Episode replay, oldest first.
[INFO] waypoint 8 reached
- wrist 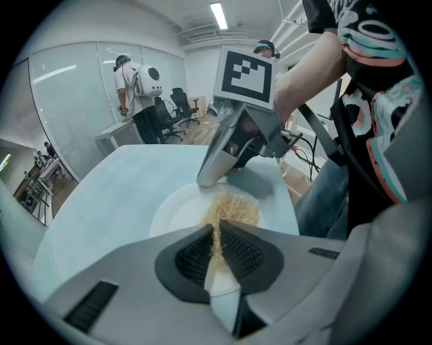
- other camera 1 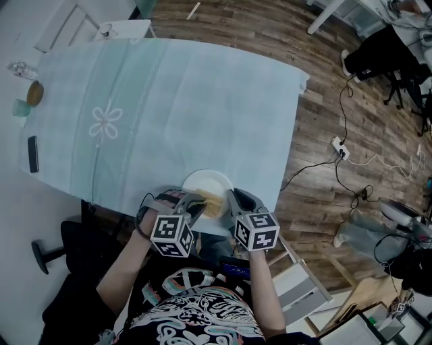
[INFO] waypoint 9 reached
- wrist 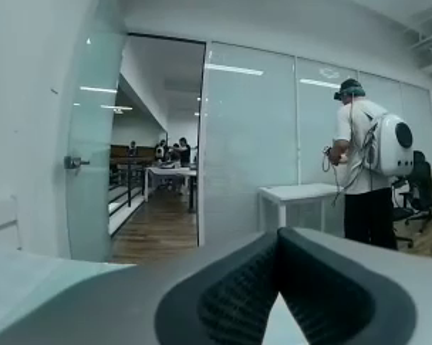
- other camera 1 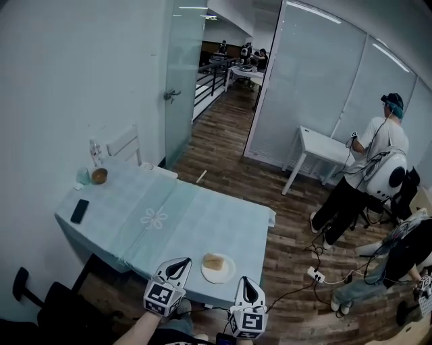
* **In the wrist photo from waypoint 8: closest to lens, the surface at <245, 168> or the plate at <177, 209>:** plate at <177, 209>
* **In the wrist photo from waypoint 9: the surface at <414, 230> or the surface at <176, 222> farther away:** surface at <176, 222>
